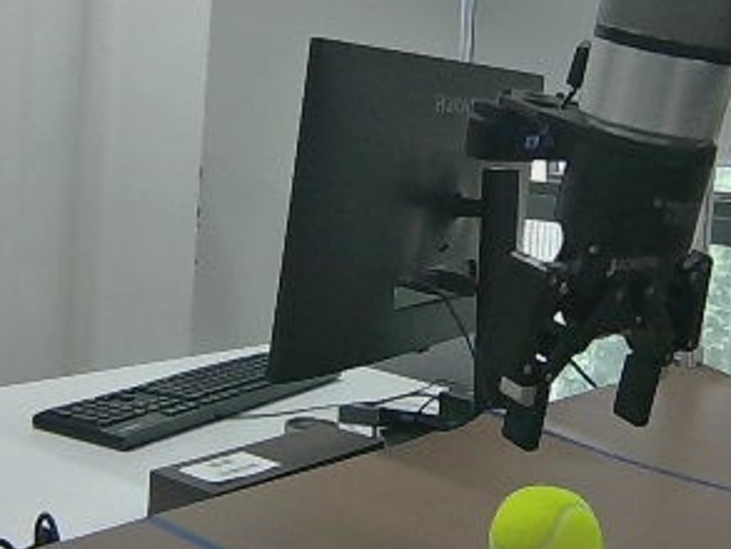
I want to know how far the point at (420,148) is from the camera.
roughly 1.20 metres
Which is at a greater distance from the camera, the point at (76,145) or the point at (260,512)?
the point at (76,145)
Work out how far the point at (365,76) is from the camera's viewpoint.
roughly 1.08 metres
